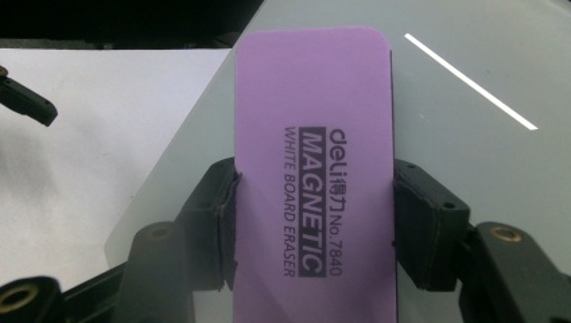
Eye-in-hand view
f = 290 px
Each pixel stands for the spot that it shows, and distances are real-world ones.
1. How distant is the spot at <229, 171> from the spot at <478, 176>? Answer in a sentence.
Measured in 3D, the distance from the spot at <478, 176> to the spot at <229, 171> is 9.4 cm.
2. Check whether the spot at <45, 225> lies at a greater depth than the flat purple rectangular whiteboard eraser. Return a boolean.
True
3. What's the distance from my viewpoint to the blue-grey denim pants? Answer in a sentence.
I can't spot any blue-grey denim pants.
